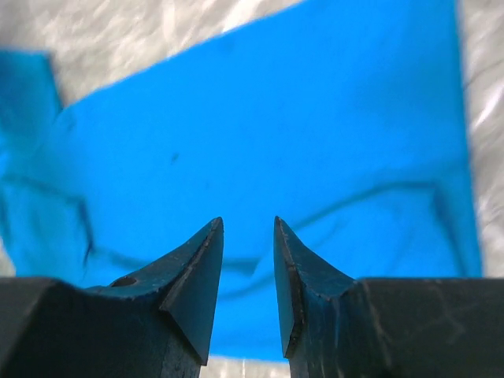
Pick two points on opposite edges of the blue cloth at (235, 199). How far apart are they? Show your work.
Actual size ~ 31.7 cm
Edge pixels: (220, 37), (251, 358)
Size in the image = sqrt((251 - 220)**2 + (358 - 37)**2) = 322 px
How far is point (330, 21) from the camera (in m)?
0.22
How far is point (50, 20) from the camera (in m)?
0.34
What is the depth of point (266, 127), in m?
0.26
